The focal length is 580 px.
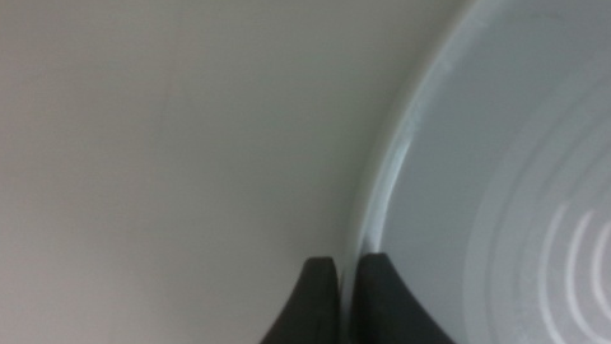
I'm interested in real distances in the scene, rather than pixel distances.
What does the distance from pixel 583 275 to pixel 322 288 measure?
0.213ft

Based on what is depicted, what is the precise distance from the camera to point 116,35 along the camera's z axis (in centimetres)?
10.7

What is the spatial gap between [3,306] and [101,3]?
0.064 m

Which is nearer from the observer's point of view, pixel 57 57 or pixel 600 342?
pixel 57 57

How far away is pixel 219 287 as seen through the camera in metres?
0.128

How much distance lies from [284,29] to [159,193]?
0.135ft

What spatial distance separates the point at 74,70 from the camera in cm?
10.8

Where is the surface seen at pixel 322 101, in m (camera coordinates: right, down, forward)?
(0.003, -0.014, 0.117)

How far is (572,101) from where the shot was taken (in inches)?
4.65

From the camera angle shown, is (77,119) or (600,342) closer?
(77,119)

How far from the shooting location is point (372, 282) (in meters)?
0.105

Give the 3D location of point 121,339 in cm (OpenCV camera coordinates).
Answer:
(-4.0, 3.6, 12.8)

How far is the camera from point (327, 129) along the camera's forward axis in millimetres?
117

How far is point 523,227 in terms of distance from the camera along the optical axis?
0.406 ft

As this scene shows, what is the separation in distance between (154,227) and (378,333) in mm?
53

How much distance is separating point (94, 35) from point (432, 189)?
7.1 centimetres

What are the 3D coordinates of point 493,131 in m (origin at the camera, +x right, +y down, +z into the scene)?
(0.039, -0.008, 0.117)

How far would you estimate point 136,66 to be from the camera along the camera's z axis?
0.109 meters

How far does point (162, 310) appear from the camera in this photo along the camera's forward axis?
0.127m
